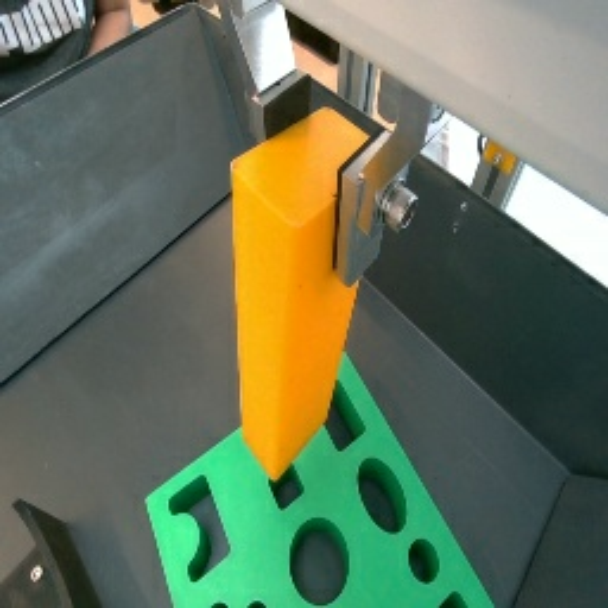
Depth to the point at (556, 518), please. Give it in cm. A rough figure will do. 37
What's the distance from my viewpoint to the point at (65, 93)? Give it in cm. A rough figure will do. 46
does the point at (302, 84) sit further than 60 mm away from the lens Yep.
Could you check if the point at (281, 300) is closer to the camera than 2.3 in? Nope.
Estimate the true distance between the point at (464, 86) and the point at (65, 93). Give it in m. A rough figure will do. 0.53
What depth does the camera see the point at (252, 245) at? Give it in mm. 133
